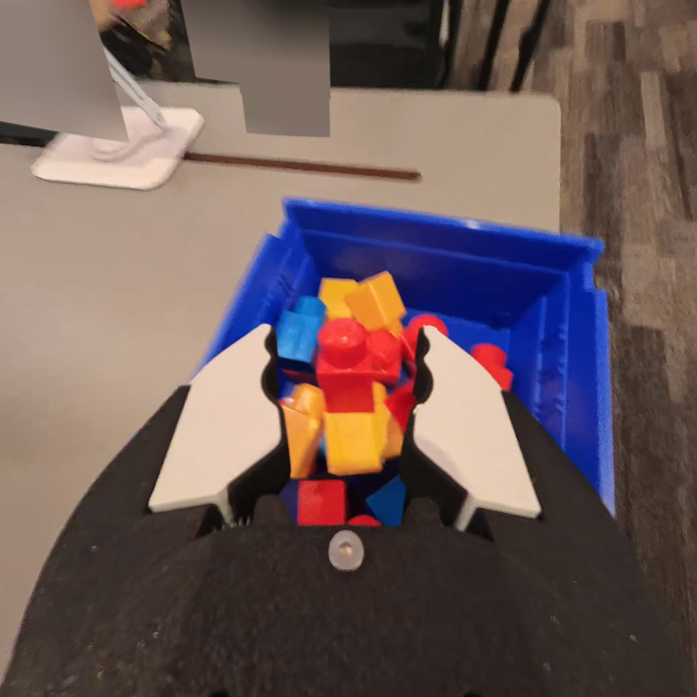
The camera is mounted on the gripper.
camera proximity the loose red block located at (345, 358) vs the spot at (282, 400): the loose red block located at (345, 358)
camera proximity the spot at (1, 366) vs the bin located at (452, 226): the bin located at (452, 226)
camera proximity the spot at (395, 377) vs the spot at (52, 529): the spot at (395, 377)
camera proximity the spot at (689, 436) vs the spot at (511, 186): the spot at (511, 186)
the spot at (439, 85) range from camera: 0.951 metres
point-to-point distance the spot at (282, 400)–the bin located at (452, 226): 0.167 metres
Euclidean the spot at (395, 377)–the loose red block located at (345, 358): 0.071 metres
